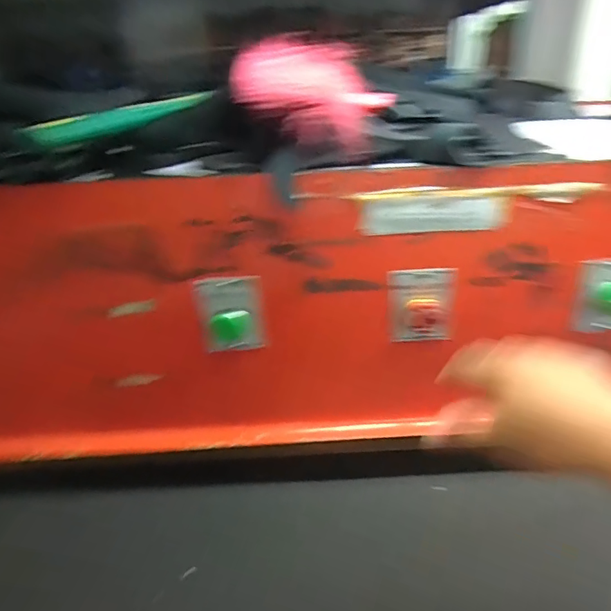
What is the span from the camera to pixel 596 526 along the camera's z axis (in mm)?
556

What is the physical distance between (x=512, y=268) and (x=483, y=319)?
65 mm

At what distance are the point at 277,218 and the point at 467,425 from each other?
11.00 inches

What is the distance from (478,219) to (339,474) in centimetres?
38.8

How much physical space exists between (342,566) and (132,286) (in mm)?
446

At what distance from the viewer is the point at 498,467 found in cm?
63.0

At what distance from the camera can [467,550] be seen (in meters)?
0.622

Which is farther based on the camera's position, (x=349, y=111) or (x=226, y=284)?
(x=226, y=284)

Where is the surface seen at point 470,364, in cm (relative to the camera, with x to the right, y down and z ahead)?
(12.5, 4.4, 35.4)

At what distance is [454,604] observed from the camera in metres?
0.604

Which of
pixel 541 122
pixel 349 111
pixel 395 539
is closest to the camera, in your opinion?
pixel 349 111

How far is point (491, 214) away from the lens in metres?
0.480

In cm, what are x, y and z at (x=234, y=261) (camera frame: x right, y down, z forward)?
(-7.3, -4.8, 51.6)

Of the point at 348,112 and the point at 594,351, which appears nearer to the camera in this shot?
the point at 594,351

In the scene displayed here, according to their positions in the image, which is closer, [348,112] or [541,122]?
[348,112]

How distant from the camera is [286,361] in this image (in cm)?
60.2

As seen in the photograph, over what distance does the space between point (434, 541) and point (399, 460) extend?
113 millimetres

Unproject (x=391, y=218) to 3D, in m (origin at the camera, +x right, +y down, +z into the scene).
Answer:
(0.090, -0.092, 0.491)

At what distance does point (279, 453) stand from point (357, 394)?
0.409 ft

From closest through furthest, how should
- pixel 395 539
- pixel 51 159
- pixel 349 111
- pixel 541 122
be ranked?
pixel 349 111 < pixel 51 159 < pixel 541 122 < pixel 395 539

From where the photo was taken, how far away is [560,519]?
1.909ft

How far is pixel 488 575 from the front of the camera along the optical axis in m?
0.604

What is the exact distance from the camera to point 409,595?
0.619m
